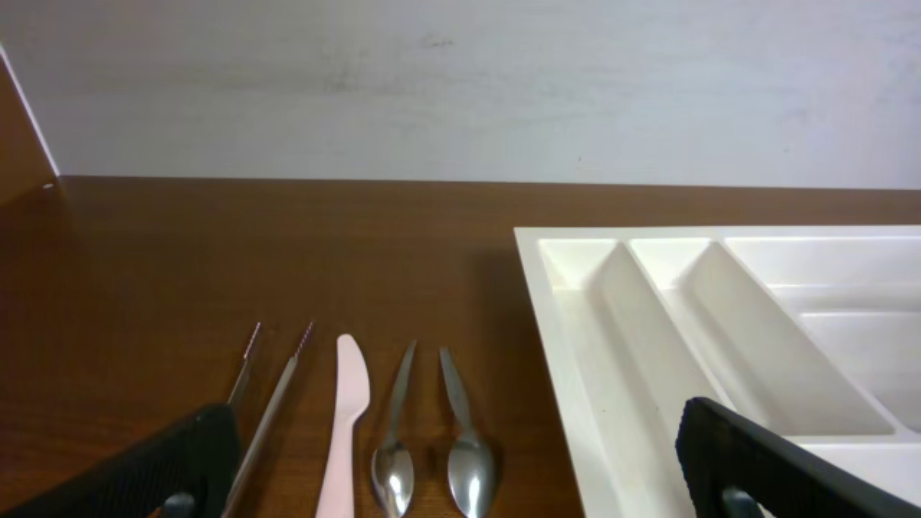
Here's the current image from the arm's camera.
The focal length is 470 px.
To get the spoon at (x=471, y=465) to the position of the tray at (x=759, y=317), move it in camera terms 21.5 cm to the right, 7.0 cm up and 8.8 cm forward.
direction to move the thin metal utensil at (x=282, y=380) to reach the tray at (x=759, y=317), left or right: right
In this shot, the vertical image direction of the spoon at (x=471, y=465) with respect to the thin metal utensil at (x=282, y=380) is down.
